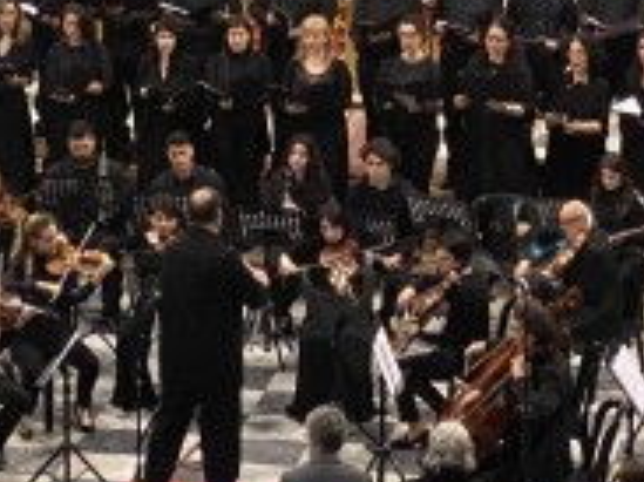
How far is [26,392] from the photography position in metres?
21.6

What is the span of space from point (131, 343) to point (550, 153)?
342cm

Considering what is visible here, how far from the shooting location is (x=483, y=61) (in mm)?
24967

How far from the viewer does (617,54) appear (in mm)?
25308

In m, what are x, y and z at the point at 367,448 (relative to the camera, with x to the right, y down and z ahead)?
(0.23, 1.04, 22.45)

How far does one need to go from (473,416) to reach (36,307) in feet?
8.24

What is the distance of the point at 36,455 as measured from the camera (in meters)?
22.4

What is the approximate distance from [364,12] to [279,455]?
3.85m

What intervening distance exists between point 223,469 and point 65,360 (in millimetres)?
1267

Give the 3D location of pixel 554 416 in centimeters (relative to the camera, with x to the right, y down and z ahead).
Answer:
(107, 81, 2072)

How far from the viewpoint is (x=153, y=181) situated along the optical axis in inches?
976

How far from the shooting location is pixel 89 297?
75.7 feet

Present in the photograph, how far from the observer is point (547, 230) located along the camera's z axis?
2290 centimetres

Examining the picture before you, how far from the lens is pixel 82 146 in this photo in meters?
23.7

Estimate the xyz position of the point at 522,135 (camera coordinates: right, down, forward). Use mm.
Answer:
(1117, -588, 24971)

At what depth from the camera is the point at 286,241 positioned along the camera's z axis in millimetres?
23073
